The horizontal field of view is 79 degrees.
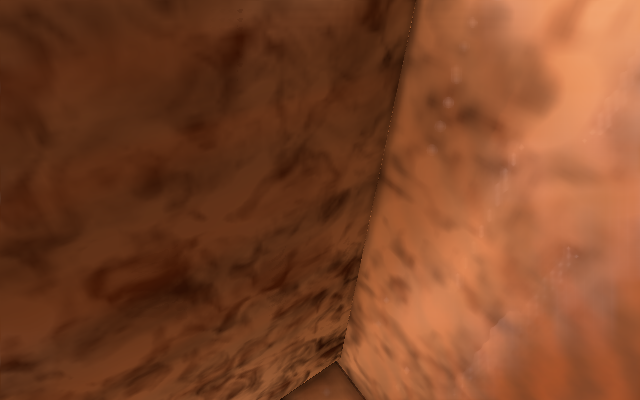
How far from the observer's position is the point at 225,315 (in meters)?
0.272

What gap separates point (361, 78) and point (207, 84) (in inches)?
3.61

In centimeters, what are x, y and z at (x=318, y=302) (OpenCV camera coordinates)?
(-0.1, 9.2, 34.8)

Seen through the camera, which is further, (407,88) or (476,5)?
(407,88)

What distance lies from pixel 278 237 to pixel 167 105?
122 millimetres

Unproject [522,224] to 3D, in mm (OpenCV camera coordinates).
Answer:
(108, 13, 206)

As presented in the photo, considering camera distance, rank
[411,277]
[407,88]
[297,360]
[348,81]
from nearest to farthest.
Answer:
[348,81] → [407,88] → [411,277] → [297,360]

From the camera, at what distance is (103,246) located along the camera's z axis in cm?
18.1

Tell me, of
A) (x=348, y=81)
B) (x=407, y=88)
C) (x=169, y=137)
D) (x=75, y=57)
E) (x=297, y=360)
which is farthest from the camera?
(x=297, y=360)

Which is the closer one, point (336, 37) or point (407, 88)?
point (336, 37)

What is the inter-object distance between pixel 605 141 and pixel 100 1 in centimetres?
19.9

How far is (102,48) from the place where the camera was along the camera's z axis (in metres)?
0.135

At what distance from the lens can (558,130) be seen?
17.5cm

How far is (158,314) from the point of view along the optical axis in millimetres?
230

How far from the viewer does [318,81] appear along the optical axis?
202 millimetres

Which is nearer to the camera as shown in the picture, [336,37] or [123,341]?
[336,37]

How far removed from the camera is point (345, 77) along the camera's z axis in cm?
21.2

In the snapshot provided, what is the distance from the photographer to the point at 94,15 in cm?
12.8

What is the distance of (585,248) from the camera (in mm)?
183

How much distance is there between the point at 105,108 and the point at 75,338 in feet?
0.425

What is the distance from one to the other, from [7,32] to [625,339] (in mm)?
275

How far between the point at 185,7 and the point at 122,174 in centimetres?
7.4

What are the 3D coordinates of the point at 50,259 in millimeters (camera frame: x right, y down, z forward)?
(-118, 26, 169)
